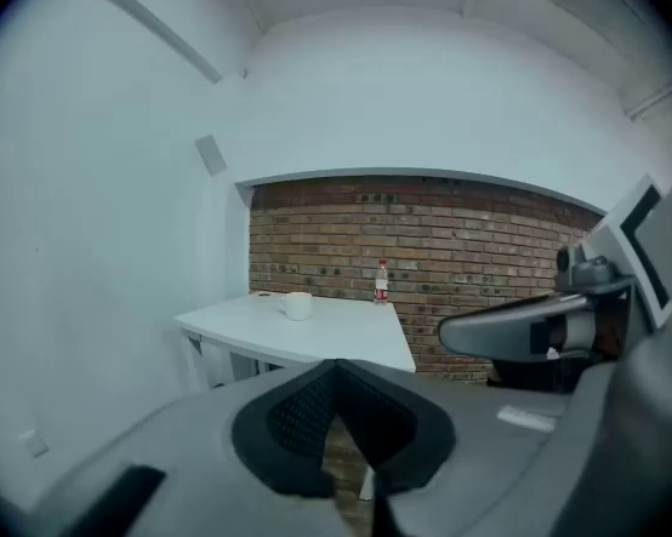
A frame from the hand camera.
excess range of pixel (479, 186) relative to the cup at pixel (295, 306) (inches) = 7.2
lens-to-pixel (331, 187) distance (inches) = 38.6
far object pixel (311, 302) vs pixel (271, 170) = pixel (271, 170)
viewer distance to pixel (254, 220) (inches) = 43.0
